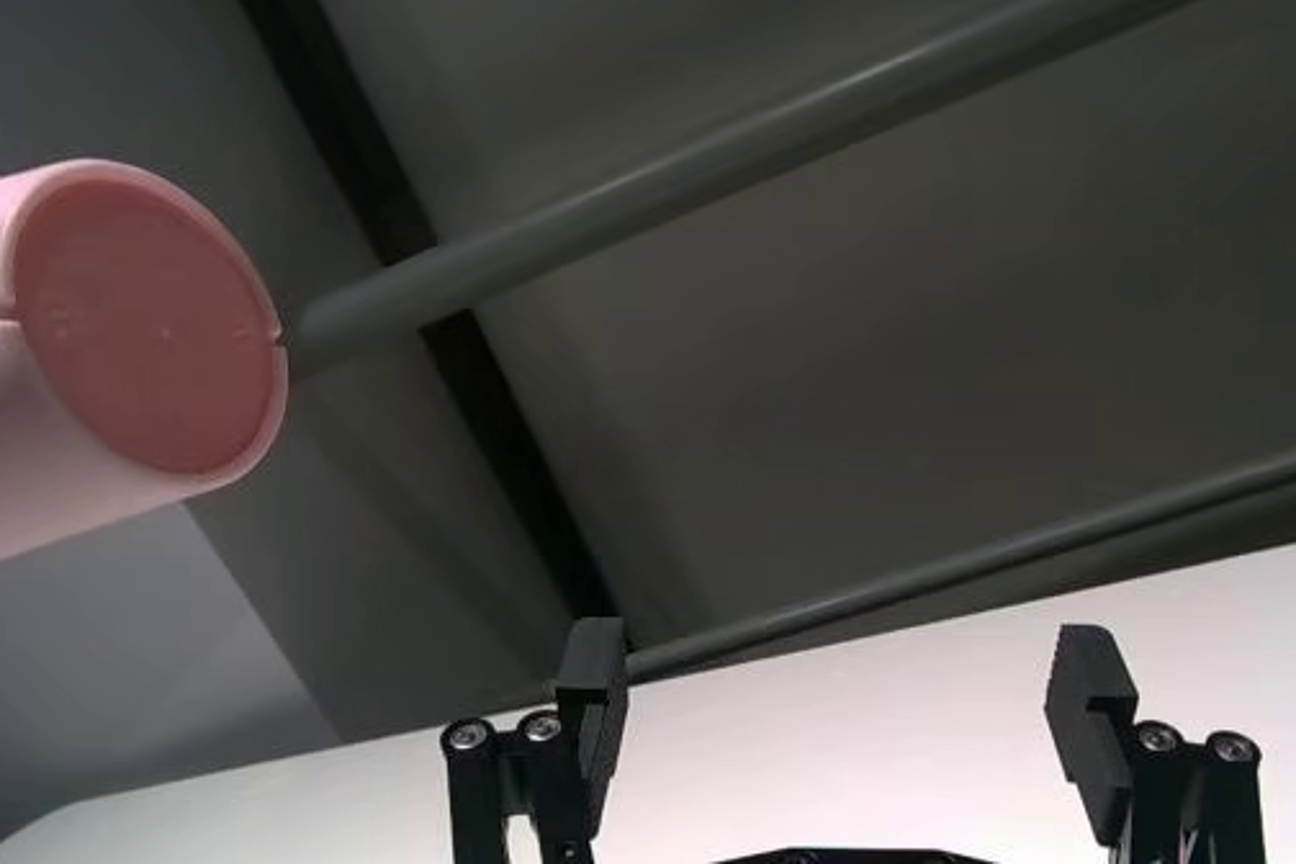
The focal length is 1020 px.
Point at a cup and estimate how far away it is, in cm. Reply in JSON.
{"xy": [99, 387], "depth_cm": 15.0}
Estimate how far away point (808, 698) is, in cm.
47.4
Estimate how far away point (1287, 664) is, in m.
0.365
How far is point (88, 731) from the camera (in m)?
0.751
